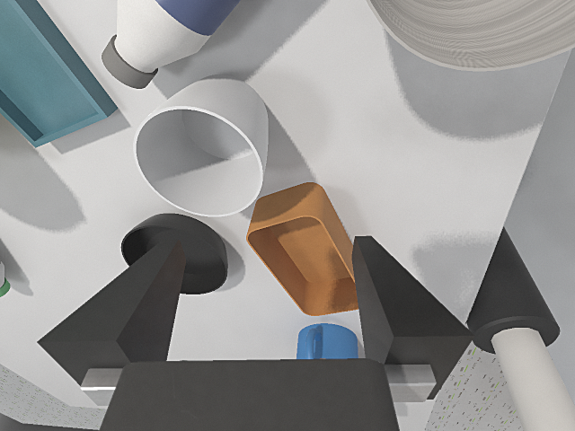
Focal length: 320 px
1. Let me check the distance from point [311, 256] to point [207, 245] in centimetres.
11.4
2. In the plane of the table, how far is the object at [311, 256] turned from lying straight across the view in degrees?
64
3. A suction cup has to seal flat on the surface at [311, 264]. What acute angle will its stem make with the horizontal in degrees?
90
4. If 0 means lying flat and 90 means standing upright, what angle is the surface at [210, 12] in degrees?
49
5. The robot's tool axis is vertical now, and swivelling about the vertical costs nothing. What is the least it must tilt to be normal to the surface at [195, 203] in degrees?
88
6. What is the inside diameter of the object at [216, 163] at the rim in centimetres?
7.7
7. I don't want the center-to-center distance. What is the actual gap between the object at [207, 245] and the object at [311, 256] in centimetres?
4.8
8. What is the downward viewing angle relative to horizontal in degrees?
47
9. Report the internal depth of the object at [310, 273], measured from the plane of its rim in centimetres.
4.2
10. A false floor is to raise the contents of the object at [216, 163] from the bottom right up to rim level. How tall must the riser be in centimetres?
6.2
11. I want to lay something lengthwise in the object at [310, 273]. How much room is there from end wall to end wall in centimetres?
13.6
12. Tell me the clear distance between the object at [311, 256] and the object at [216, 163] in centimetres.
4.1
